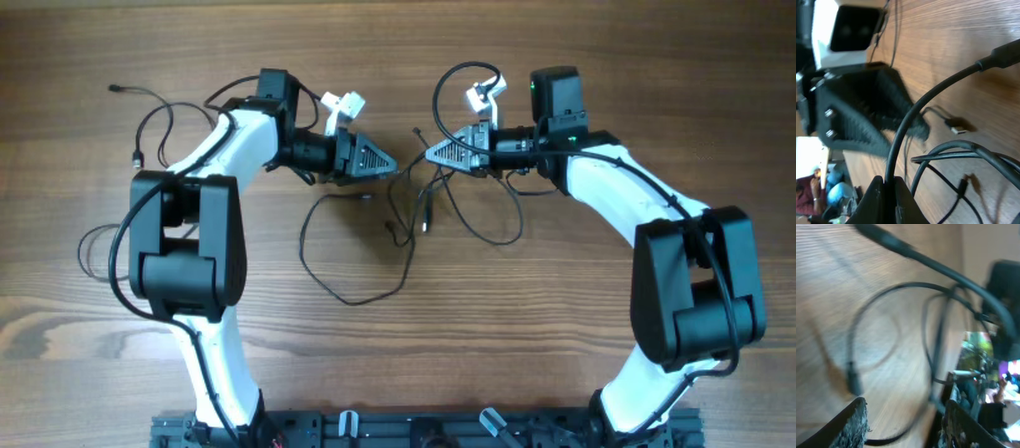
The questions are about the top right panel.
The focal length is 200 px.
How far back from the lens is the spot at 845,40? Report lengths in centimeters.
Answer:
16.3 cm
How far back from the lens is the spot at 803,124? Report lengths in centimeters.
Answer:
18.1 cm
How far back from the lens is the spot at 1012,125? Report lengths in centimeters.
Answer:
19.2 cm
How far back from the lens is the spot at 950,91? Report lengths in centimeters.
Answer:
27.0 cm
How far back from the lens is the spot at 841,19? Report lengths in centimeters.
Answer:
14.7 cm
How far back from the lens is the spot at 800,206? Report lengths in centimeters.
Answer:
193.3 cm
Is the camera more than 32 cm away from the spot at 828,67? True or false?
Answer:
false
